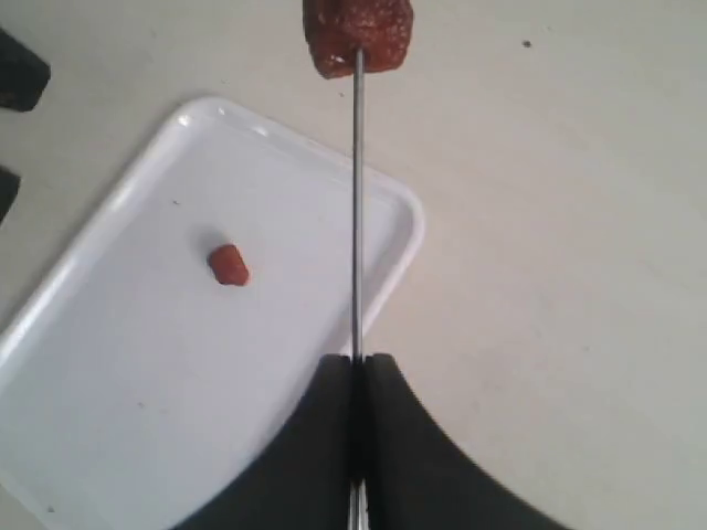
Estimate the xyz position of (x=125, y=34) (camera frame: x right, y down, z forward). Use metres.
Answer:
(-0.165, -0.153, 0.402)

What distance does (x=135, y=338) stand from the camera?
0.32 metres

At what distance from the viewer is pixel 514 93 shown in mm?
323

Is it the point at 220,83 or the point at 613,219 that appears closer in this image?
the point at 613,219

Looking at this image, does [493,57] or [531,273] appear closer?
[531,273]

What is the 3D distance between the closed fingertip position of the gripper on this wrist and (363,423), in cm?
1.8

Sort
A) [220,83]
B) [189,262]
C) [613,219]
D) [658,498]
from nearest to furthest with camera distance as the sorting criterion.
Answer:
[658,498] → [613,219] → [189,262] → [220,83]

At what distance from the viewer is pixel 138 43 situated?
1.302ft

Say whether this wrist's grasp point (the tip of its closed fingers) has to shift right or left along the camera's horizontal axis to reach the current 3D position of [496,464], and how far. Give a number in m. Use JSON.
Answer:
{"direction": "right", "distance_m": 0.068}

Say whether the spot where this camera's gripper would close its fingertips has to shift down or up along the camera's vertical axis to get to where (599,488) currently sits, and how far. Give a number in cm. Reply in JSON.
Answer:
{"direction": "down", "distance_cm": 7.9}

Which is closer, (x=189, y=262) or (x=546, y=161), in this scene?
(x=546, y=161)

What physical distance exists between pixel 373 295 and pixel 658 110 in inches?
7.36

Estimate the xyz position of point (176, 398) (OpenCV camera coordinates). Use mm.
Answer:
(-97, 86, 304)

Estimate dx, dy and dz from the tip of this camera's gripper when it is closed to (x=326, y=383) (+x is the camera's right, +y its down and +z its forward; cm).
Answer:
(-0.6, -0.8, -2.0)

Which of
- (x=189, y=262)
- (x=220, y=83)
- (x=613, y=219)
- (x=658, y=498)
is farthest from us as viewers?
(x=220, y=83)

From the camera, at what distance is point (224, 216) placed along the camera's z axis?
335mm

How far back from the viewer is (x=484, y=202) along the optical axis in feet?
1.00

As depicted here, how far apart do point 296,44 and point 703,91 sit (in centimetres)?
24.4

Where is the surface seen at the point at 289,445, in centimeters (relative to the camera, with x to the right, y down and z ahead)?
(-0.9, 3.0, 8.0)

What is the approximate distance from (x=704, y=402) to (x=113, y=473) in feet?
0.99

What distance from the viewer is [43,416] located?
1.038ft

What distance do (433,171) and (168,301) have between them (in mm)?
174

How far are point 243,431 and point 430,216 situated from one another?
0.15m

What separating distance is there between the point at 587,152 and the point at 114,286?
0.29m

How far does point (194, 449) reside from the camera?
293 mm

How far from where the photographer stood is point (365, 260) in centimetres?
30.8

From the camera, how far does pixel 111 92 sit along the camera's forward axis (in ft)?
1.27
